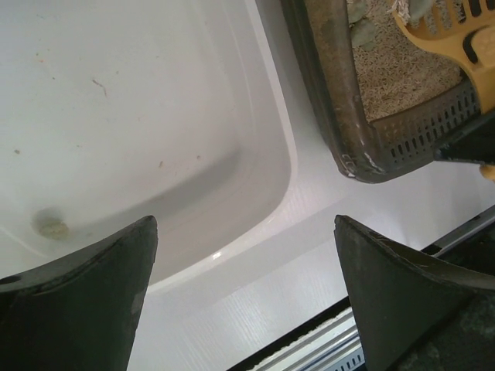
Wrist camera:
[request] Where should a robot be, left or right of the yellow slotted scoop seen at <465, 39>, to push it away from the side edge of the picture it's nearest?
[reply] right
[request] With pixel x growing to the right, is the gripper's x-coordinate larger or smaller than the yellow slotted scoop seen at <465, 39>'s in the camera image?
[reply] smaller
